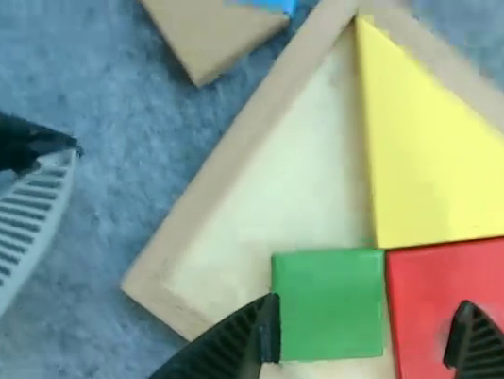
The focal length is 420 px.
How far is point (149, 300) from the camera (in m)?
0.138
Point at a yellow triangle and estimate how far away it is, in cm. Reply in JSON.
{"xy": [450, 180], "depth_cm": 12.9}
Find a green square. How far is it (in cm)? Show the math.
Location: (330, 290)
Opposite edges: (327, 251), (331, 359)
Size in pixels = sqrt((331 - 327)**2 + (359 - 251)**2) = 108 px
Real size ~ 3.5 cm
Depth = focal length * real size / size in pixels = 420 * 3.5 / 108 = 13.6 cm
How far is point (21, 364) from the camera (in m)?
0.150
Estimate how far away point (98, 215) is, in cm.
14.3
